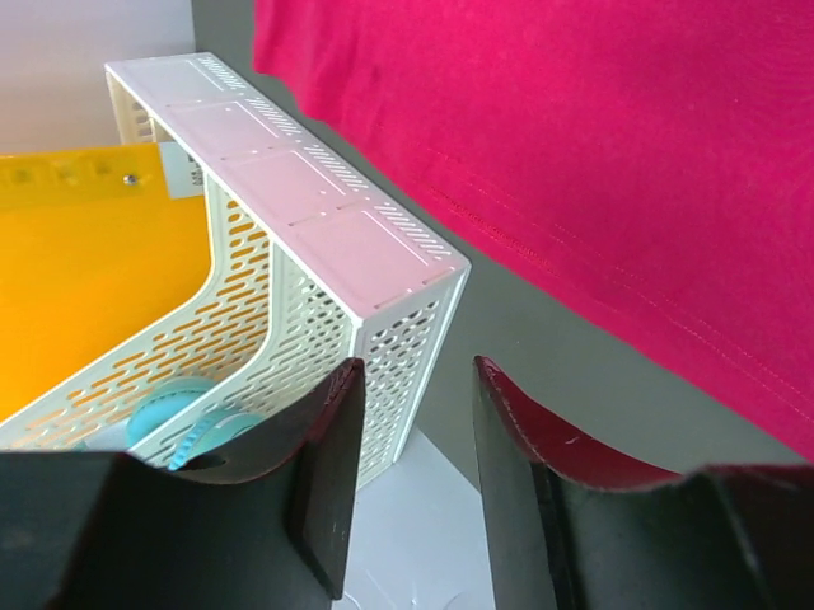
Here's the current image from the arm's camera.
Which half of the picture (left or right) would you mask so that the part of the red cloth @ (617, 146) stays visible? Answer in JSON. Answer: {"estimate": "left"}
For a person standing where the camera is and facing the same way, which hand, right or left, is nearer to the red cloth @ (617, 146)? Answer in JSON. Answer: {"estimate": "right"}
